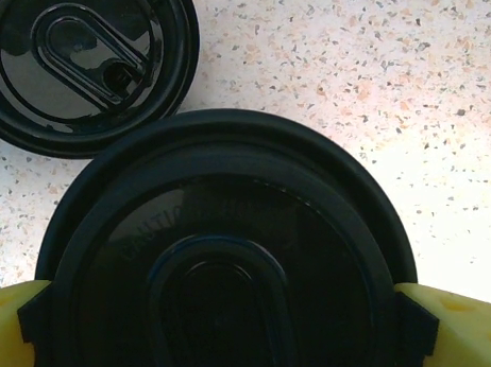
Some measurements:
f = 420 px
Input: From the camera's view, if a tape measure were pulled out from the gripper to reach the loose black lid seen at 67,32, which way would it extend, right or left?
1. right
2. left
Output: 2
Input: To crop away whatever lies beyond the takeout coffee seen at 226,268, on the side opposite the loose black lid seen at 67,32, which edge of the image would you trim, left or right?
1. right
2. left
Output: 1
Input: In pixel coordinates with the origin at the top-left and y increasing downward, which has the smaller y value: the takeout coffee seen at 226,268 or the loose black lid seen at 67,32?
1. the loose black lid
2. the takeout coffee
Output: 1
